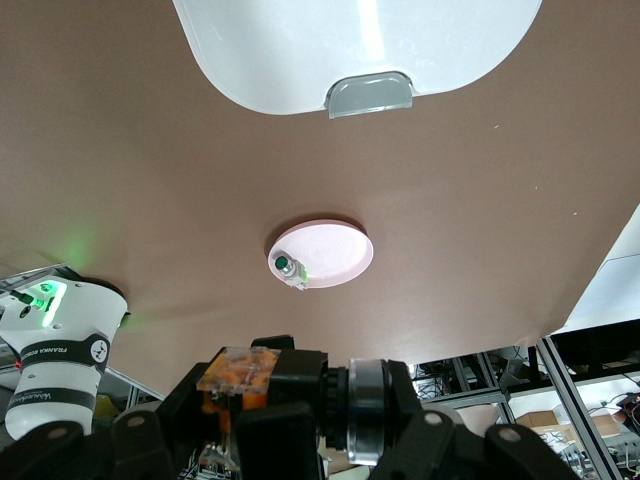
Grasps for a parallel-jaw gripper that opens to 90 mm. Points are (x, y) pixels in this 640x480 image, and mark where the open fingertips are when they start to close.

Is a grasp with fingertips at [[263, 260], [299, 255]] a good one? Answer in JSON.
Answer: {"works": true}

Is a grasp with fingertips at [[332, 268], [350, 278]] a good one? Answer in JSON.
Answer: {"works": true}

